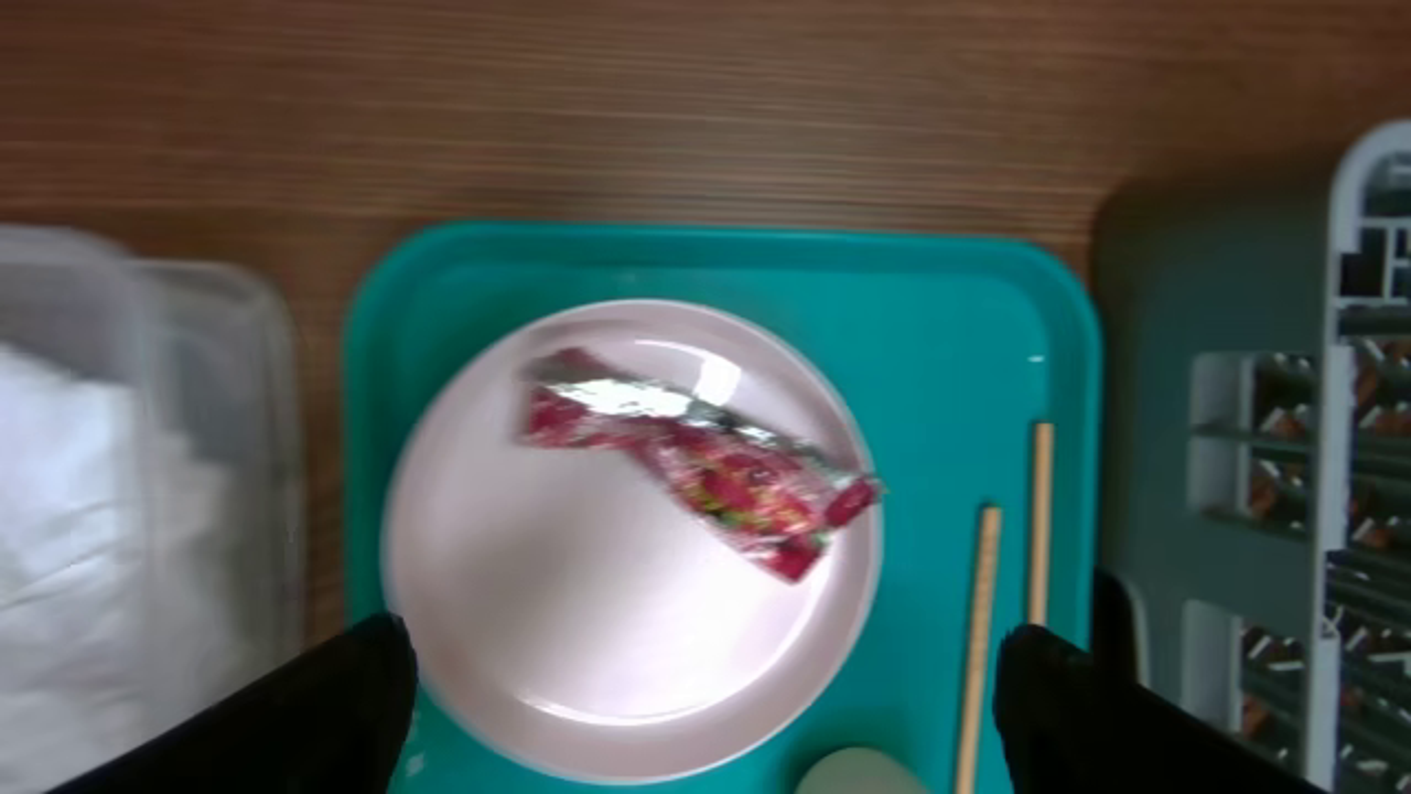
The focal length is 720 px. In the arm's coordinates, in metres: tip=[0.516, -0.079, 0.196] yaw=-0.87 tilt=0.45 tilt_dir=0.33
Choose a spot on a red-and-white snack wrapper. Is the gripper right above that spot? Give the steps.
Red-and-white snack wrapper: pixel (752, 477)
Going straight down, the gripper lands at: (621, 464)
Offset right in the image: about 0.045 m
Offset up in the image: about 0.000 m
Image right, in the arm's axes = (cos(yaw), sin(yaw)) = (cos(-0.87), sin(-0.87)) = (0.645, -0.764)
Image up, in the arm's axes = (-sin(yaw), cos(yaw)) = (0.764, 0.645)
Move = offset right * image right + offset up * image up = 0.045 * (0.645, -0.764) + 0.000 * (0.764, 0.645) = (0.029, -0.034) m
Goal = tip + move = (0.516, -0.079) + (0.029, -0.034) = (0.545, -0.113) m
Length of the move = sqrt(0.029^2 + (-0.034)^2) = 0.045 m
Lined up (within 0.02 m)? 0.045 >= 0.02, so no
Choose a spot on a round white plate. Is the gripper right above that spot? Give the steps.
Round white plate: pixel (625, 653)
Going straight down, the gripper lands at: (621, 464)
Offset right in the image: about 0.002 m
Offset up in the image: about -0.079 m
Image right, in the arm's axes = (cos(yaw), sin(yaw)) = (cos(-0.87), sin(-0.87)) = (0.645, -0.764)
Image up, in the arm's axes = (-sin(yaw), cos(yaw)) = (0.764, 0.645)
Move = offset right * image right + offset up * image up = 0.002 * (0.645, -0.764) + (-0.079) * (0.764, 0.645) = (-0.059, -0.052) m
Goal = tip + move = (0.516, -0.079) + (-0.059, -0.052) = (0.457, -0.131) m
Length of the move = sqrt((-0.059)^2 + (-0.052)^2) = 0.079 m
Lined up (within 0.02 m)? 0.079 >= 0.02, so no
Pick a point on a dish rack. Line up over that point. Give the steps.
Dish rack: pixel (1251, 267)
Going straight down, the gripper lands at: (621, 464)
Offset right in the image: about 0.216 m
Offset up in the image: about 0.076 m
Image right, in the arm's axes = (cos(yaw), sin(yaw)) = (cos(-0.87), sin(-0.87)) = (0.645, -0.764)
Image up, in the arm's axes = (-sin(yaw), cos(yaw)) = (0.764, 0.645)
Move = offset right * image right + offset up * image up = 0.216 * (0.645, -0.764) + 0.076 * (0.764, 0.645) = (0.197, -0.116) m
Goal = tip + move = (0.516, -0.079) + (0.197, -0.116) = (0.713, -0.195) m
Length of the move = sqrt(0.197^2 + (-0.116)^2) = 0.229 m
Lined up already (within 0.02 m)? 0.229 >= 0.02, so no
